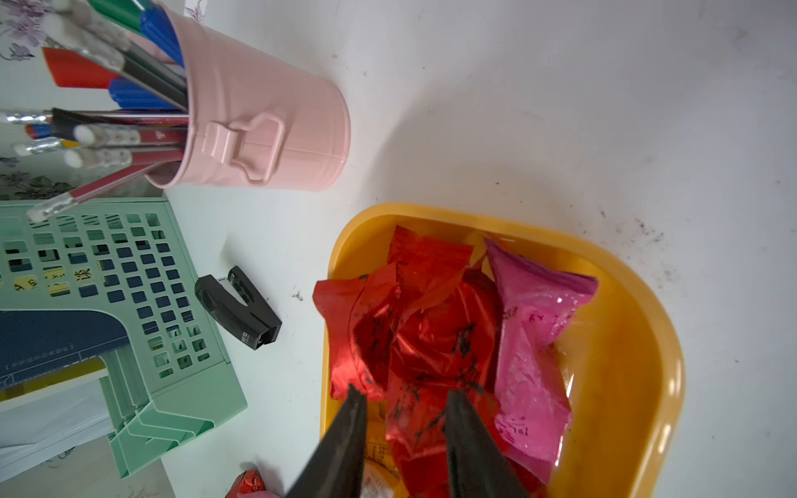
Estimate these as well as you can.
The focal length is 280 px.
The TCP must translate sideways to align with the pen cup, by 7.9 centimetres to the left.
With respect to the gripper tips, the lateral displacement of the pink tea bag @ (543, 294) is 6.5 centimetres to the right.
The forward offset of the pink tea bag @ (543, 294) from the gripper's fingertips along the approach axis is 4.2 centimetres.
The approach-axis offset between the TCP and the pen cup is 11.6 centimetres.
Seen from the wrist camera, the pink tea bag @ (543, 294) sits off the gripper axis vertically, at 1.4 centimetres up.
